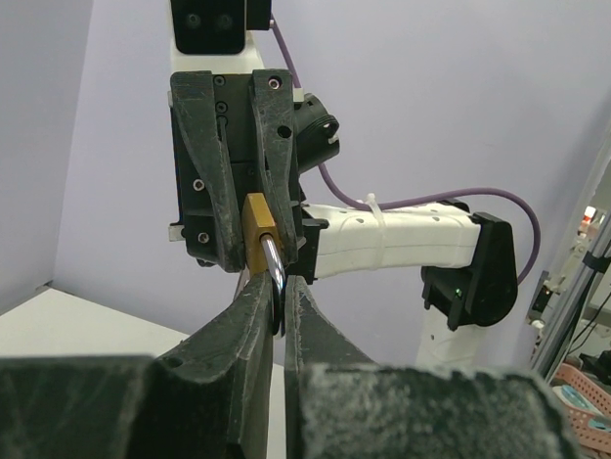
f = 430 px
Would you say the point at x=372, y=339 or the steel shackle at x=273, y=268 is farther from the camera?
=> The point at x=372, y=339
checking depth order, the point at x=427, y=51 or the point at x=242, y=297 nearer the camera?
=> The point at x=242, y=297
distance from the steel shackle at x=273, y=268 to the point at x=372, y=339, in m? Roughly is fine.
=> 0.78 meters
Please give distance of the point at x=315, y=52 from the point at x=185, y=302. Report lengths in m. Roughly is fine.
=> 0.58 meters
The point at x=454, y=342 closer than 0.6 meters to the lens?
=> Yes
depth of the point at x=185, y=302
Report lengths in m. Roughly is fine.
=> 0.91 meters
